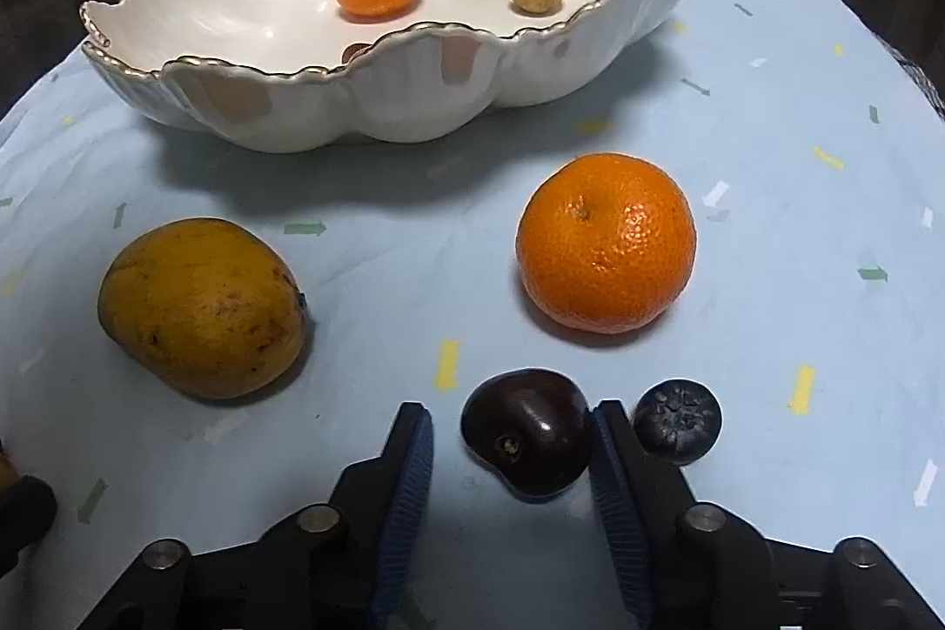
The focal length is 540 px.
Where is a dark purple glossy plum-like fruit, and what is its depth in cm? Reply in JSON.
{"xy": [526, 431], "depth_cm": 10.6}
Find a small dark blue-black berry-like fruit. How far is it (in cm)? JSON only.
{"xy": [678, 422], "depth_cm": 11.6}
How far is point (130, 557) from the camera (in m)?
0.099
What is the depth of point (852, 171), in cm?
18.3
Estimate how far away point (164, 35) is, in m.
0.205
